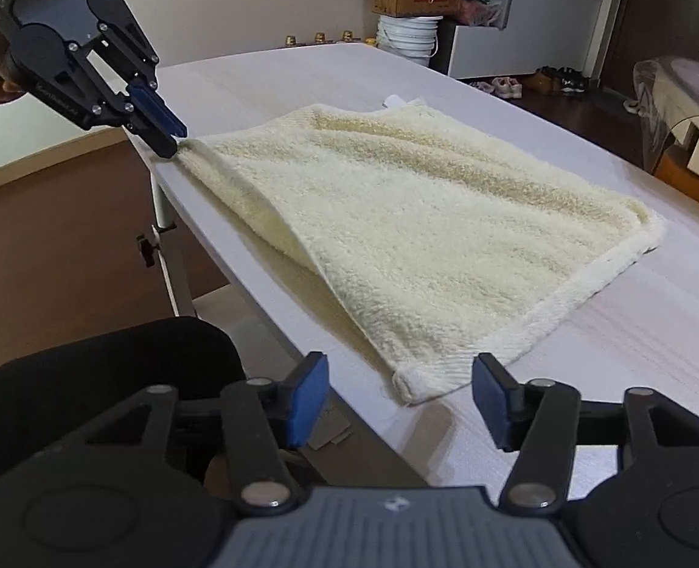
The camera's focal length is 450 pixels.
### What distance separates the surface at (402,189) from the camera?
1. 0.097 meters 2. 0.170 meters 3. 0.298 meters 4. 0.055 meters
3

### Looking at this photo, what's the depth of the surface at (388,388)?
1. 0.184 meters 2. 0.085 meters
1

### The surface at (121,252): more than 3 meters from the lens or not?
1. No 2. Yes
1

